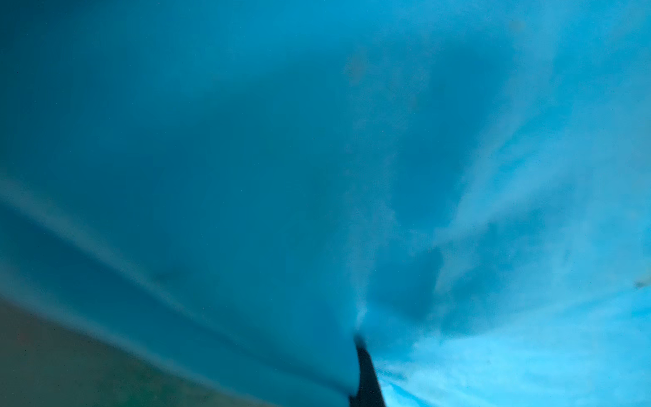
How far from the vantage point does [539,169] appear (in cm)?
5.9

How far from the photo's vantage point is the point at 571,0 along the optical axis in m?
0.047

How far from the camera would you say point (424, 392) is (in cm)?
10.0

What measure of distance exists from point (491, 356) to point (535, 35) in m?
0.090

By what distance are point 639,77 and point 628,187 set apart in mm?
23

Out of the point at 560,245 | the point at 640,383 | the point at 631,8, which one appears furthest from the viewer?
the point at 640,383

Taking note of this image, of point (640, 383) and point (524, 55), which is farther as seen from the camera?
point (640, 383)

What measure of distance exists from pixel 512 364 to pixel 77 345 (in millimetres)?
140

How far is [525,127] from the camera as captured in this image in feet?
0.185

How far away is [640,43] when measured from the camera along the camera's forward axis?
0.047 metres

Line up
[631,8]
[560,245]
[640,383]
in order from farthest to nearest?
[640,383] → [560,245] → [631,8]

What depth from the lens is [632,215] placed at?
0.196 ft

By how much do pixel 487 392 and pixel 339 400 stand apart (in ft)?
0.210

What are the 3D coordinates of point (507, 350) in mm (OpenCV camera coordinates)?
(61, 46, 87)

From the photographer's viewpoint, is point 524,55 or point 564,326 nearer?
point 524,55

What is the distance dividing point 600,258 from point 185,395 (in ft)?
0.445

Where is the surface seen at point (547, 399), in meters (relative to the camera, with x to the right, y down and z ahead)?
(0.082, 0.067, 0.094)

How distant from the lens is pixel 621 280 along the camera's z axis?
68 mm

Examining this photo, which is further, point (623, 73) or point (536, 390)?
point (536, 390)

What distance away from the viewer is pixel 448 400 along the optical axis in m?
0.100

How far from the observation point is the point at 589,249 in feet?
0.215

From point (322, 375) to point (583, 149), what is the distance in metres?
0.092

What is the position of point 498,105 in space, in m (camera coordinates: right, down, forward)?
(0.036, -0.019, 0.056)
